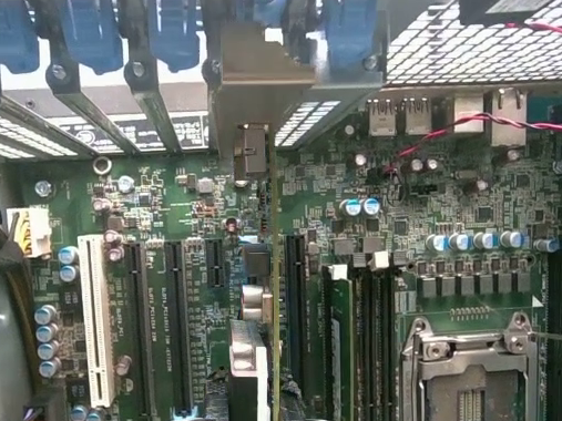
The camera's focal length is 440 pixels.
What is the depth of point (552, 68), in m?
0.17
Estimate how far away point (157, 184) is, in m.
0.22
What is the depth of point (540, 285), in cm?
23.4
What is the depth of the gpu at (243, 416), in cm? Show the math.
True size: about 1.1 cm
Edges: (228, 417), (269, 416)
Size in pixels = sqrt((269 - 228)^2 + (417 - 416)^2) = 41 px
Distance from the camera = focal length * true size / size in pixels = 440 * 1.1 / 41 = 11.8 cm
